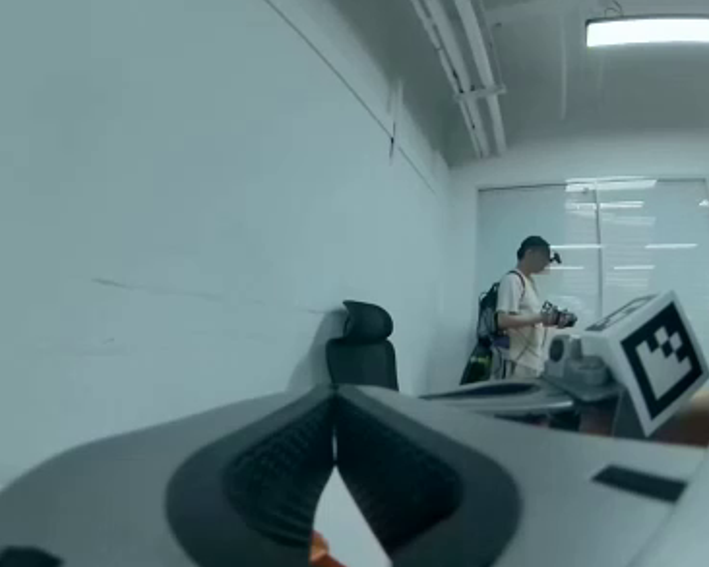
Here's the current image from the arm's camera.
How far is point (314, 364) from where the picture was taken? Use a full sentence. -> The camera is separated from point (314, 364) by 1.15 meters.
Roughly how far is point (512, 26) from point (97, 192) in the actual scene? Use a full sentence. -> As the crow flies, point (512, 26) to point (97, 192) is 3.23 meters.
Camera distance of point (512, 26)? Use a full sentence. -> From the lens, point (512, 26) is about 1.87 meters away.
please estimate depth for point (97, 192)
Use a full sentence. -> Measured from the camera, point (97, 192) is 0.47 meters away.
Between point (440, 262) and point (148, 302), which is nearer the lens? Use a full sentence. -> In the comparison between point (148, 302) and point (440, 262), the closer to the camera is point (148, 302).
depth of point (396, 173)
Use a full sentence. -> The distance between the lens and point (396, 173) is 1.70 meters.
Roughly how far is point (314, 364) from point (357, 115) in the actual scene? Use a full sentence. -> Measured point to point, point (314, 364) and point (357, 115) are 1.18 meters apart.
